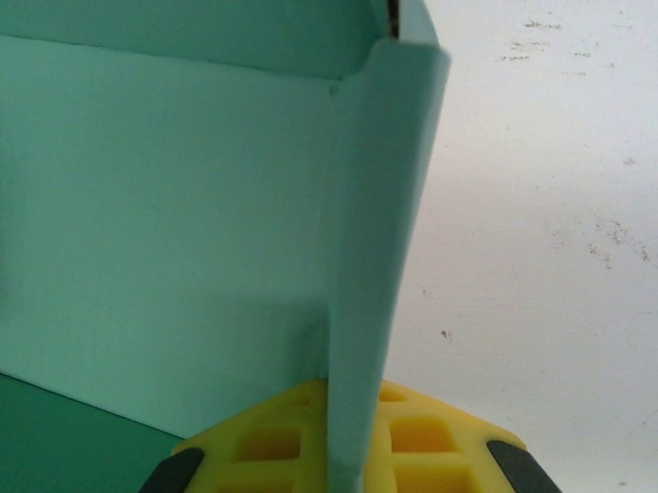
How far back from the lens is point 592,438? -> Roughly 16.1 cm
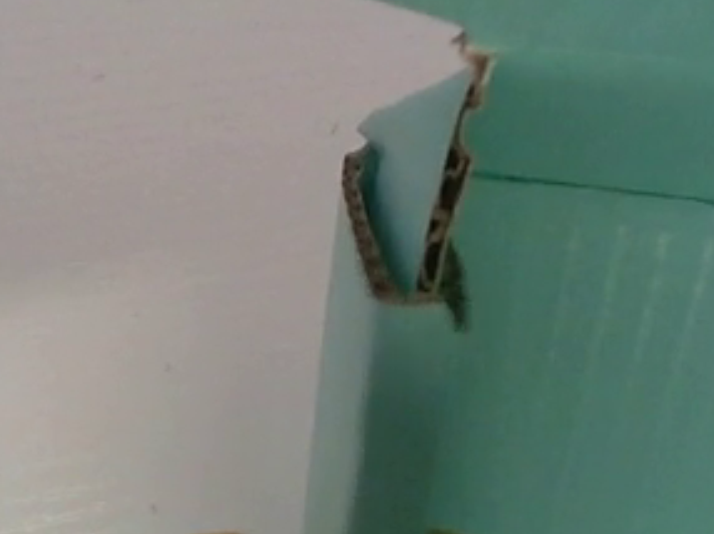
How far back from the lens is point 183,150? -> Roughly 16.6 cm
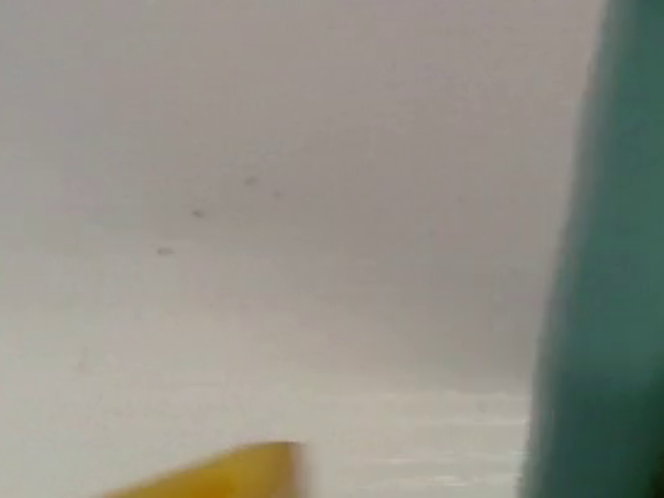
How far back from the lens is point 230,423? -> Roughly 16.5 cm
